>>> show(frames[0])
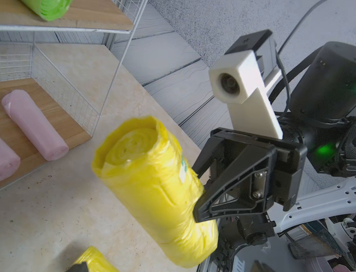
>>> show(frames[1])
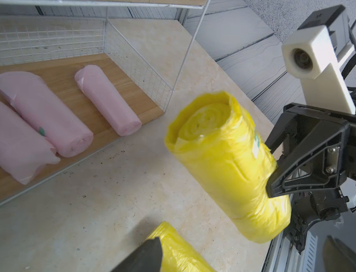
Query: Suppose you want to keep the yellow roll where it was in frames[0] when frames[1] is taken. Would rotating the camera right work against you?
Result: No.
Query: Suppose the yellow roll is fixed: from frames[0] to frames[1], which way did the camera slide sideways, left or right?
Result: Left.
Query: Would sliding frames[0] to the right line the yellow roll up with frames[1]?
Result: Yes.
